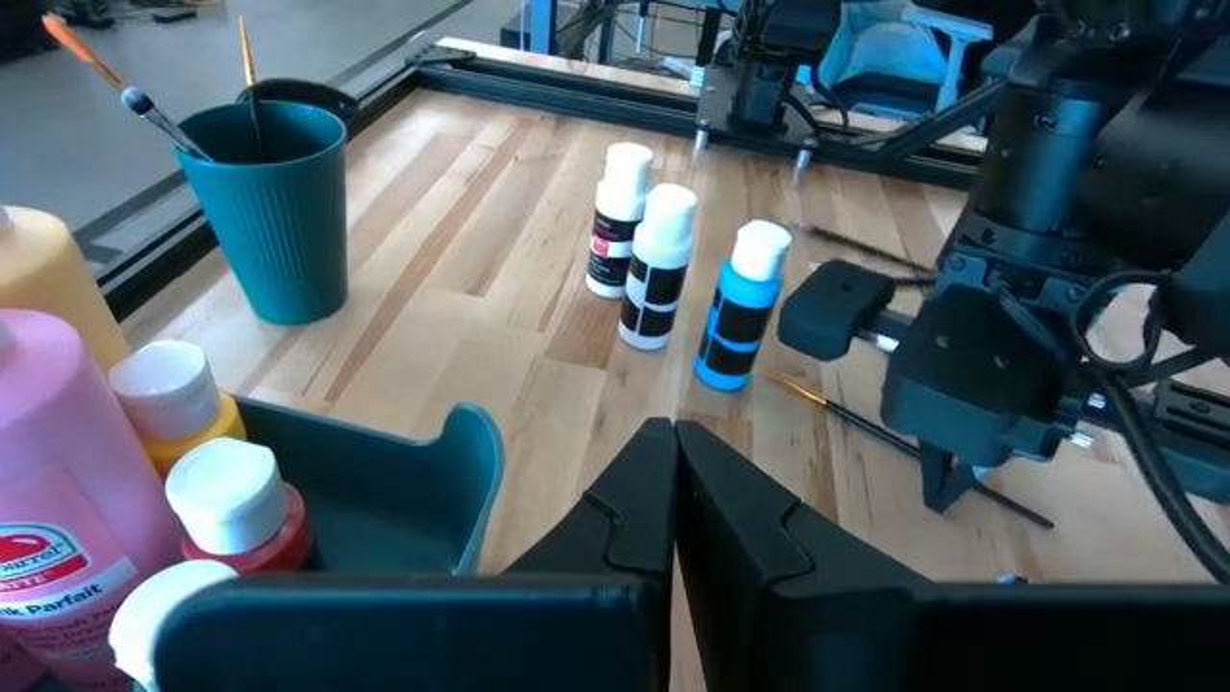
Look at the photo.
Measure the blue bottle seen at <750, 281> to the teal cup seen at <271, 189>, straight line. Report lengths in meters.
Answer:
0.242 m
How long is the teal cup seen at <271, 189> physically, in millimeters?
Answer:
119 mm
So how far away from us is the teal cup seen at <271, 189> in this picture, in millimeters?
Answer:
301 mm
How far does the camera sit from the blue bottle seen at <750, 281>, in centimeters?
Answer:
32.3 cm
